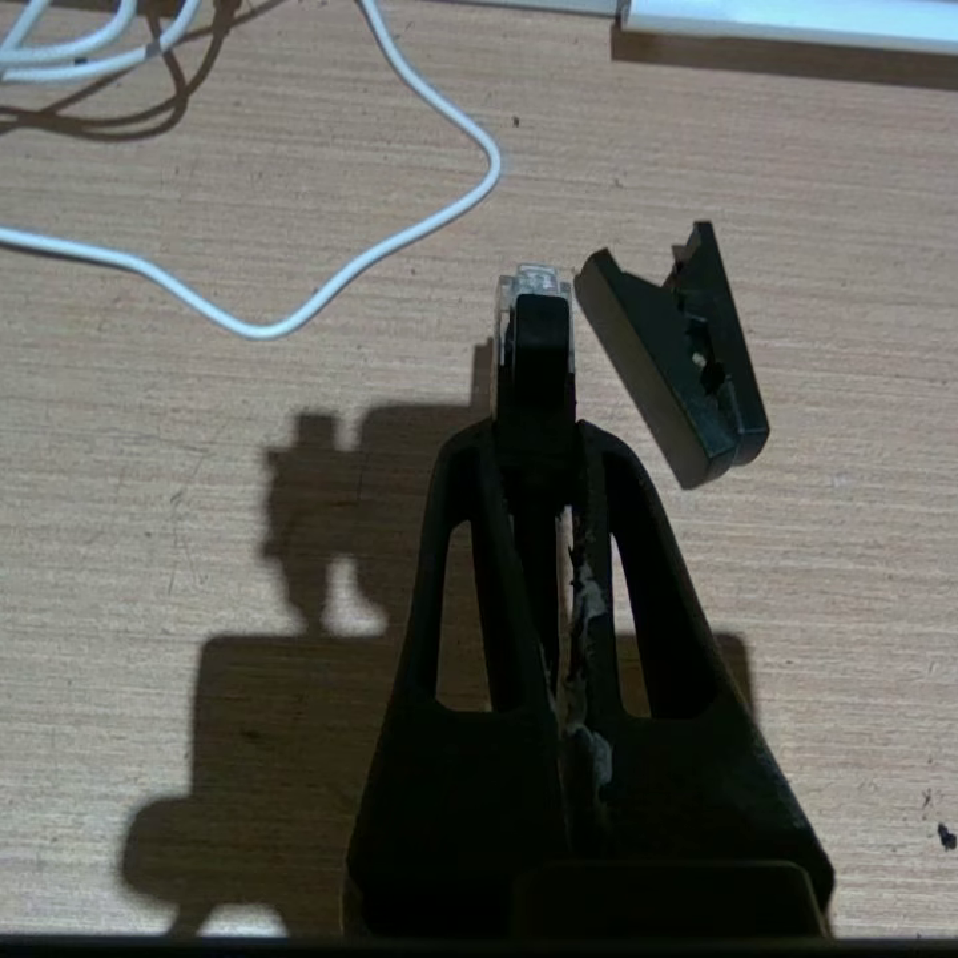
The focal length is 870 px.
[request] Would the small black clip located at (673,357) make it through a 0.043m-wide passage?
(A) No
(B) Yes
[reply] (B) Yes
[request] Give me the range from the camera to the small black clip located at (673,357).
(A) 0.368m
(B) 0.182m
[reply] (B) 0.182m
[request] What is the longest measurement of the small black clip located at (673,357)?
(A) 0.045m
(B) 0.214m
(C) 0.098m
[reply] (A) 0.045m
